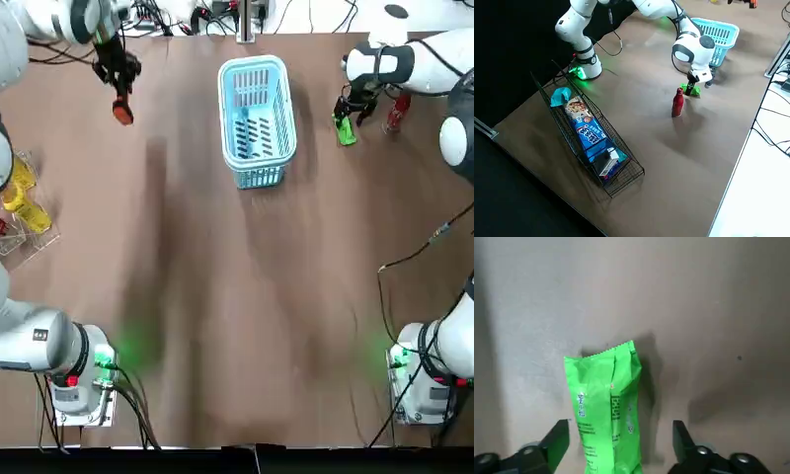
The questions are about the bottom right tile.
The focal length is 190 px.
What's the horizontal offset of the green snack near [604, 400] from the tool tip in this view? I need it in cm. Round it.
left: 1 cm
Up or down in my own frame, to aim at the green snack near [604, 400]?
up
